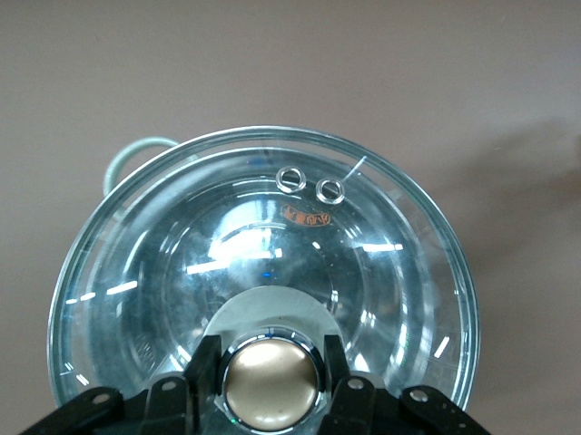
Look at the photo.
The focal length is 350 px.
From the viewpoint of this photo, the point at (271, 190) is 19 centimetres away.
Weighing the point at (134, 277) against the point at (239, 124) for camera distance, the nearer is the point at (134, 277).
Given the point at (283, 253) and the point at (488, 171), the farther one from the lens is the point at (488, 171).
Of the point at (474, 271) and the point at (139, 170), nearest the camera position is the point at (139, 170).
